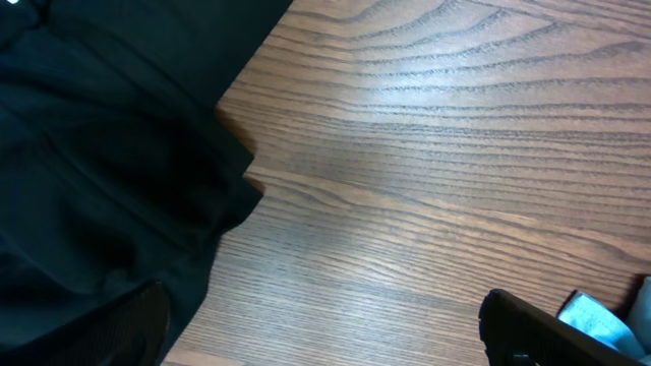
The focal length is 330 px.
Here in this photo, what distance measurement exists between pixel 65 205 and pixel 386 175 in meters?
0.174

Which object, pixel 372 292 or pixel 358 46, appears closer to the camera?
pixel 358 46

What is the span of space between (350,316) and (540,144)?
177 millimetres

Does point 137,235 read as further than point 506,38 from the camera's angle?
No

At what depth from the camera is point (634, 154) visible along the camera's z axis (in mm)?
210

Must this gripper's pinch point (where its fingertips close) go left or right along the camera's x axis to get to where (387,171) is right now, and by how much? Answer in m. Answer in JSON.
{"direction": "right", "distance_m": 0.041}

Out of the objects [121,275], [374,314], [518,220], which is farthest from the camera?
[374,314]

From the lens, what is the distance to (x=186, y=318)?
0.244m

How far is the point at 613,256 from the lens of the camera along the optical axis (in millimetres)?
230

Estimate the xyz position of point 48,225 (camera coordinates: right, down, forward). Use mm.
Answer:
(-126, 19, 148)

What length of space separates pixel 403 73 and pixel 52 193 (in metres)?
0.193

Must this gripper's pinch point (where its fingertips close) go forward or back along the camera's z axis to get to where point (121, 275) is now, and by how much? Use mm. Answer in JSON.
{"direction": "forward", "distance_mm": 74}

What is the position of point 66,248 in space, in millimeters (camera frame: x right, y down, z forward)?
(-121, 30, 152)

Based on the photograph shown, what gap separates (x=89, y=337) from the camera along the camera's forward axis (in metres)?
0.065

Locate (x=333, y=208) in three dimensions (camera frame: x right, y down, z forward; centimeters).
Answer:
(0.4, 1.7, 22.6)

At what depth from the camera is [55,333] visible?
63 mm

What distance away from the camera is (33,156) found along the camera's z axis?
5.94 inches

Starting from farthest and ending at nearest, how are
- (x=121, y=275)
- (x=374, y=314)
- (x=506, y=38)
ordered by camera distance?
(x=374, y=314)
(x=506, y=38)
(x=121, y=275)

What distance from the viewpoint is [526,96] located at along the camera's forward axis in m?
0.202

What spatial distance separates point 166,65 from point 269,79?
5.9 centimetres

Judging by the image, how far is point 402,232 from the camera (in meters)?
0.229

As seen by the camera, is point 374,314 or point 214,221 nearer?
point 214,221

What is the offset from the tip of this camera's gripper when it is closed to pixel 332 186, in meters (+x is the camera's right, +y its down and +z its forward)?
(0.005, -0.032, 0.126)

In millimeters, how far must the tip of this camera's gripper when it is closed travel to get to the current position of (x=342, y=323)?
172

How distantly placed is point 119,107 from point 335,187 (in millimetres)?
136

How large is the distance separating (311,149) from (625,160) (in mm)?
203

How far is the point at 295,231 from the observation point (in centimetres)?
23.1
